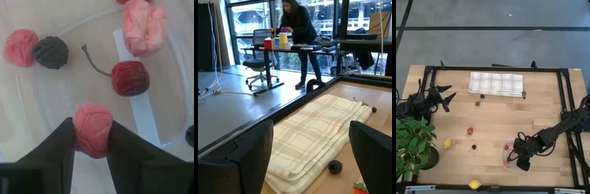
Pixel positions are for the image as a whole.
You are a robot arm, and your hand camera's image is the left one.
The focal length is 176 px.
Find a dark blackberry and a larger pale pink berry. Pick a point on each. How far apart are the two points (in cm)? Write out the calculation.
Dark blackberry: at (51, 51), depth ≈ 11.5 cm
Larger pale pink berry: at (144, 26), depth ≈ 8.9 cm
Gap across the image ≈ 5.1 cm
Depth gap = 11.5 - 8.9 = 2.6 cm
Distance = √(gap across the image² + depth gap²) = √(5.1² + 2.6²) = 5.7 cm
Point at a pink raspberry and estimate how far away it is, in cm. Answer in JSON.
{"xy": [92, 127], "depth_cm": 8.9}
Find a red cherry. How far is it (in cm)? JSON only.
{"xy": [130, 78], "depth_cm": 10.3}
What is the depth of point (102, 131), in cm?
8.8
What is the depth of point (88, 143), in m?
0.088
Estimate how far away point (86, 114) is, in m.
0.094
